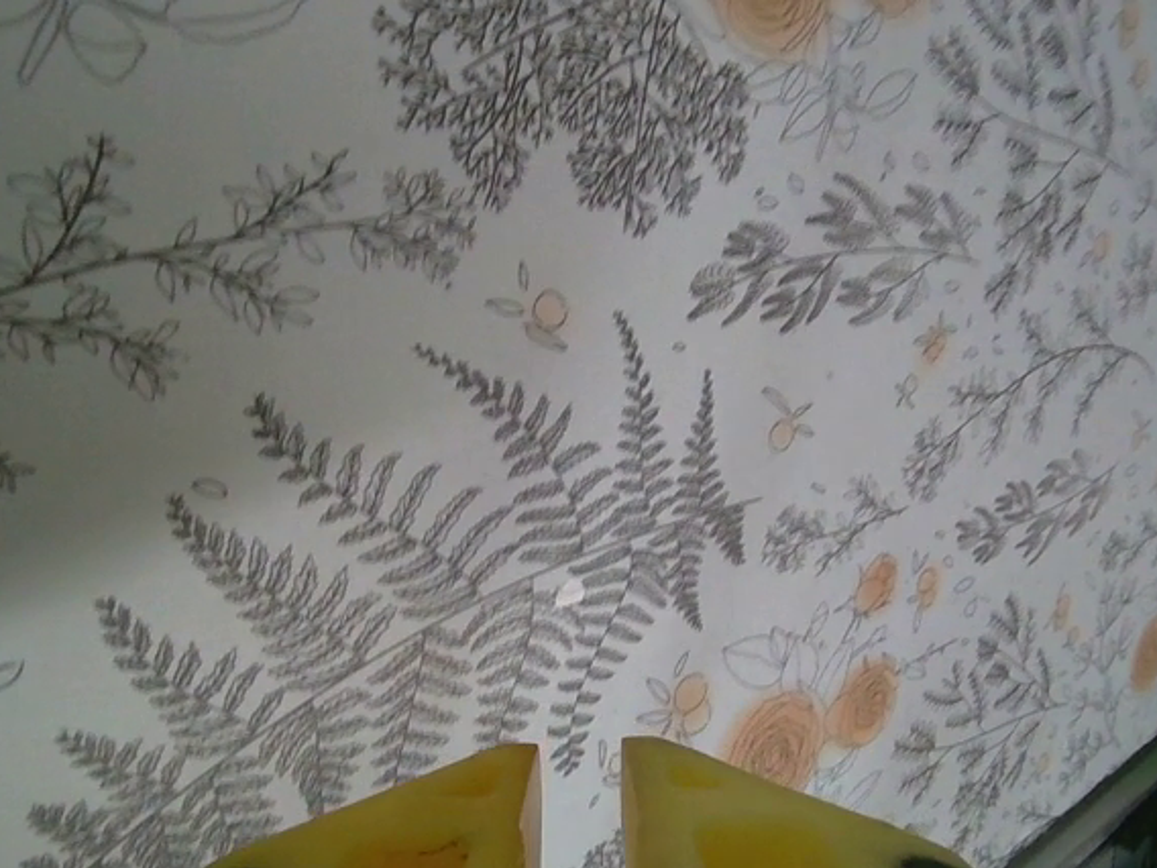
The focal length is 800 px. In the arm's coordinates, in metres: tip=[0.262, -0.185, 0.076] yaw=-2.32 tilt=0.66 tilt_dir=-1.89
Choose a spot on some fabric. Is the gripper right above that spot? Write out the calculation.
Fabric: pixel (422, 382)
Going straight down, the gripper lands at: (383, 627)
Offset right in the picture ≈ 0.009 m
Offset up in the picture ≈ 0.044 m
Picture right, in the arm's axes = (cos(yaw), sin(yaw)) = (cos(-2.32), sin(-2.32)) = (-0.681, -0.732)
Picture up, in the arm's axes = (-sin(yaw), cos(yaw)) = (0.732, -0.681)
Move = offset right × picture right + offset up × picture up = 0.009 × (-0.681, -0.732) + 0.044 × (0.732, -0.681) = (0.026, -0.037) m
New position = tip + move = (0.262, -0.185) + (0.026, -0.037) = (0.288, -0.222) m
Distance to move = √(0.026² + (-0.037)²) = 0.045 m
Lined up (within 0.02 m)? 0.045 ≥ 0.02, so no
